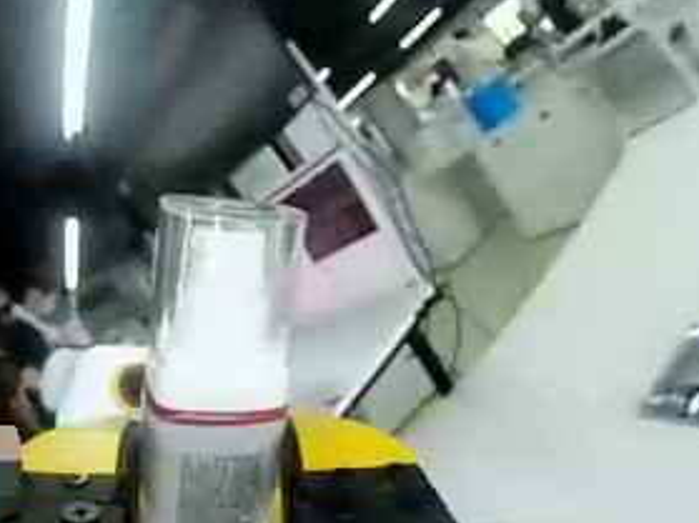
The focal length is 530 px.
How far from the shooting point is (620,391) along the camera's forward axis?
0.485 meters

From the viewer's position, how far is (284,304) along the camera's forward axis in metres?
0.097

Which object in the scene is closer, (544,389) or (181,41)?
(544,389)

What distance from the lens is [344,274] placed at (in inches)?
32.60

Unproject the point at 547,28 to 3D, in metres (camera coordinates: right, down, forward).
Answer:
(2.157, -2.230, 4.817)

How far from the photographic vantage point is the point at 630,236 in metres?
0.761

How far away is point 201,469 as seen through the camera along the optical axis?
95 mm

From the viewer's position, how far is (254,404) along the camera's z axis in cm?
9.7

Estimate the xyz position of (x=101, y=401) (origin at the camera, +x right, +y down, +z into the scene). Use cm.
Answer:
(-10.9, 6.7, 21.8)

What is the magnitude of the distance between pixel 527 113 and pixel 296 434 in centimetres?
304.7

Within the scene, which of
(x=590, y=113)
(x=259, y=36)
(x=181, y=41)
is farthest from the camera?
(x=590, y=113)

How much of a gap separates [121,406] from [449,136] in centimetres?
341.8

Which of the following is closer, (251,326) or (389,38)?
(251,326)

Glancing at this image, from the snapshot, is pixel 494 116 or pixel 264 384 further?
pixel 494 116

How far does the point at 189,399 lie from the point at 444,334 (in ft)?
9.913

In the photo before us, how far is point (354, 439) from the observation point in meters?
0.103

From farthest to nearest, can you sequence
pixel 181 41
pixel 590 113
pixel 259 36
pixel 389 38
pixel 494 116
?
pixel 389 38, pixel 494 116, pixel 590 113, pixel 181 41, pixel 259 36

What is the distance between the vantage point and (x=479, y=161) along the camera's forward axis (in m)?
3.201

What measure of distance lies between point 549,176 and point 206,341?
2.994 metres

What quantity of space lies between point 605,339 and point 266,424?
23.31 inches

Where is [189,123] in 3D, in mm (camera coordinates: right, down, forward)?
(-237, -207, 750)

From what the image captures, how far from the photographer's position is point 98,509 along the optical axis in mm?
70

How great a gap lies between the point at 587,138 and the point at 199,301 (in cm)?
277.0
